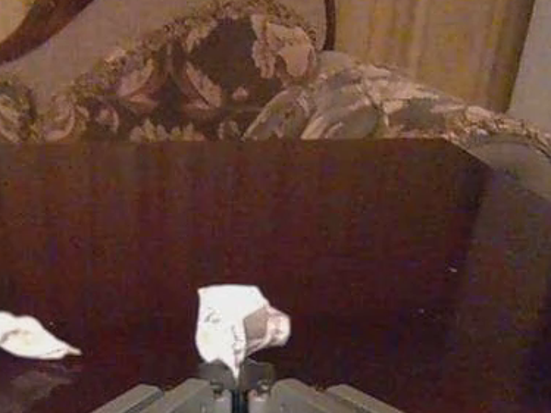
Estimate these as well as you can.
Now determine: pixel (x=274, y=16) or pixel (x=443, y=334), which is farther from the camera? Pixel (x=274, y=16)
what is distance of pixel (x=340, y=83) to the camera 4.5 feet
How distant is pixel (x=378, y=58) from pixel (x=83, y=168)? 7.0 feet
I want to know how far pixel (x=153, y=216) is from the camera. 1.2 feet
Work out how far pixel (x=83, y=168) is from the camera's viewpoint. 1.5 feet
